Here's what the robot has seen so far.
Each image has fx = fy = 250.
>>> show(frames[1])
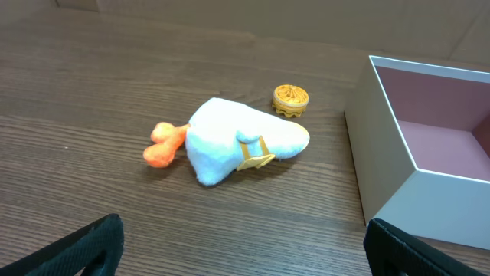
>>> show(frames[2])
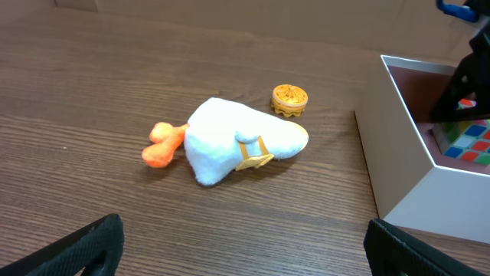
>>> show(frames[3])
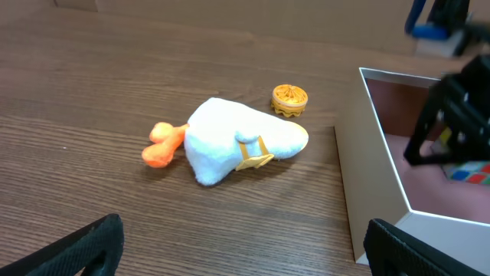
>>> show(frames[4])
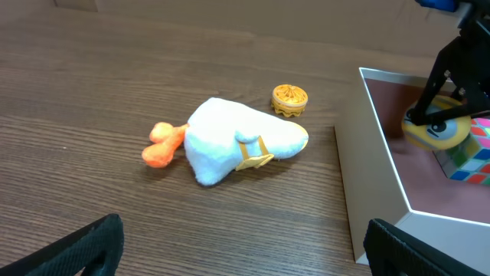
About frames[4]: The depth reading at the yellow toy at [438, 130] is 26.1 cm.
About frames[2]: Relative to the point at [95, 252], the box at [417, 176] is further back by 12.2 cm.
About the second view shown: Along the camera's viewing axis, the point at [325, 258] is 22.1 cm out.
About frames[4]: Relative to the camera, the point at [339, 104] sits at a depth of 39.4 cm.
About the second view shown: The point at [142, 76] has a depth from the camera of 40.7 cm.
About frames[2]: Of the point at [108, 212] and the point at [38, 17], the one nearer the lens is the point at [108, 212].
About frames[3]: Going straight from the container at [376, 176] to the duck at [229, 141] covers 13.0 cm.
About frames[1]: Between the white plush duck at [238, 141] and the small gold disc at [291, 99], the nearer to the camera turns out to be the white plush duck.
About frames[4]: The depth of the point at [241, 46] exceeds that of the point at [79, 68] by 10.5 cm.
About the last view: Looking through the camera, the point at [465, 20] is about 22.3 cm away.
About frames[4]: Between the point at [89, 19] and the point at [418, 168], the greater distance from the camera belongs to the point at [89, 19].
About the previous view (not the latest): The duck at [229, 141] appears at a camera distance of 23.4 cm.
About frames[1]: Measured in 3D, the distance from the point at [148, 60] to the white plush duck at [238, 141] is 30.7 cm.
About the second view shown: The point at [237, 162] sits 24.7 cm from the camera.
